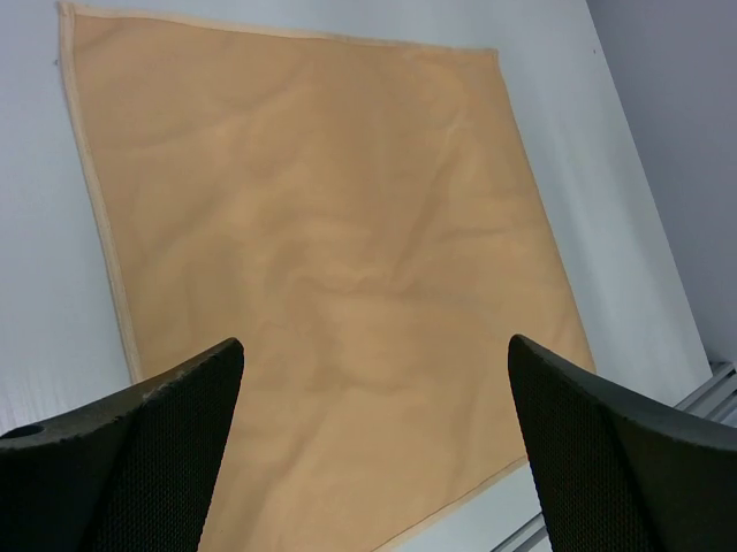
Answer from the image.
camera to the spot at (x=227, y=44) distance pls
39.2 cm
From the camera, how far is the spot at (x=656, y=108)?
76.1 cm
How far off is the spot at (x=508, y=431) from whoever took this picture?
47.2 cm
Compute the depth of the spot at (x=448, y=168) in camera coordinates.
50.1 cm
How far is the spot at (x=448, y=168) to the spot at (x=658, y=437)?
45.8 cm
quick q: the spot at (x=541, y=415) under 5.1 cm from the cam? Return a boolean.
false
